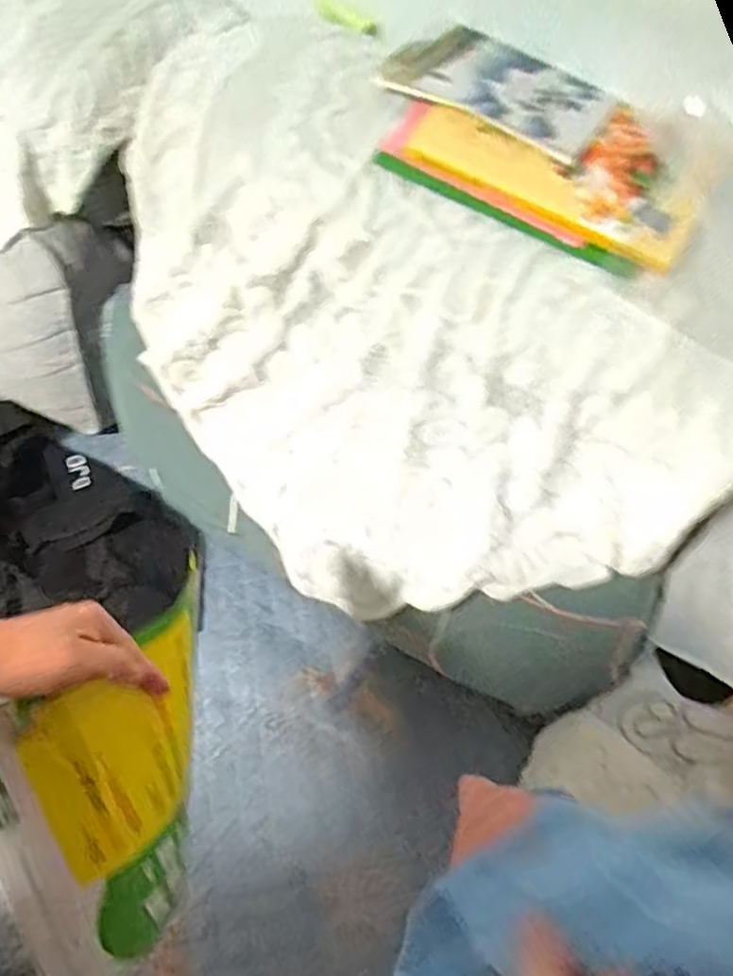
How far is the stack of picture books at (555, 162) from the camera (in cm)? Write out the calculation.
Edges: (381, 76), (694, 220)
Real size ≈ 32.9 cm
Size in pixels = √((694 − 381)² + (220 − 76)²) = 345 px
Focal length ≈ 690 px
Distance from the camera = focal length × real size / size in pixels = 690 × 32.9 / 345 = 65.8 cm
